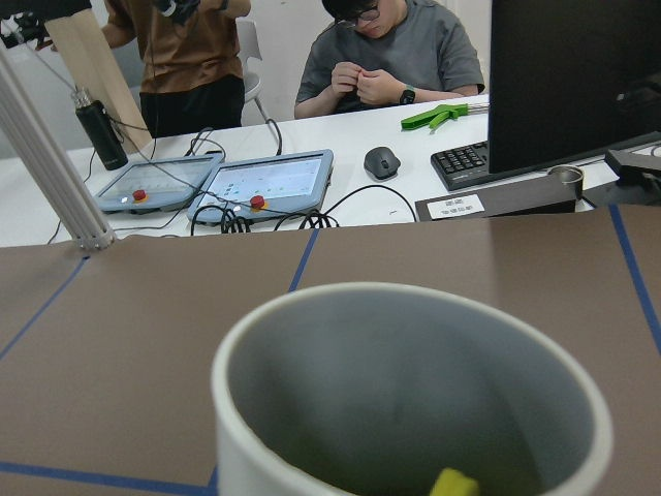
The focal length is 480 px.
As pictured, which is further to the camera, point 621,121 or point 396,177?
point 396,177

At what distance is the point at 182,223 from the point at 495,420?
3.271 ft

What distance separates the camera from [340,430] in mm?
151

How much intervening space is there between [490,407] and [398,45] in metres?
1.427

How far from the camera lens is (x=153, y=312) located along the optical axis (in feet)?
2.162

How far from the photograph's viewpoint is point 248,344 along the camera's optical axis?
0.401ft

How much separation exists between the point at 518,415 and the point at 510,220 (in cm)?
55.8

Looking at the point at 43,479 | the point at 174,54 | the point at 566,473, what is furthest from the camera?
the point at 174,54

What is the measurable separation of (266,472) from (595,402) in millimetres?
68

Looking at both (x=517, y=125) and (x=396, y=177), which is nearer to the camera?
(x=517, y=125)

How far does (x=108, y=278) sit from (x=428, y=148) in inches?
27.75

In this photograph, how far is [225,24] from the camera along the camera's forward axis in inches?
66.12

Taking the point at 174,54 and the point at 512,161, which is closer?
the point at 512,161

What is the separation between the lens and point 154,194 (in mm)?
1135

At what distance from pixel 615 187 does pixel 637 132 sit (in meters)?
0.103

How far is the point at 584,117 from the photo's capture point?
644mm

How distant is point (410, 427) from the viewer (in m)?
0.147

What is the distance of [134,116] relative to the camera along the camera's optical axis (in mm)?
1471

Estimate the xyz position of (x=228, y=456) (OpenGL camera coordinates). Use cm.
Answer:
(-1.9, -4.0, -9.0)

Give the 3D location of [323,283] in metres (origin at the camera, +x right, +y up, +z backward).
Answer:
(-0.010, -0.049, -0.625)

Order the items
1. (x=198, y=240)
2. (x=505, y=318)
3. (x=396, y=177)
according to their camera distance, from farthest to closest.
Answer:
(x=396, y=177) > (x=198, y=240) > (x=505, y=318)

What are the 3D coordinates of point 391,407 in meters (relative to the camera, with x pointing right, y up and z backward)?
(0.019, -0.050, -0.148)

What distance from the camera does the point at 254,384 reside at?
12.5 centimetres
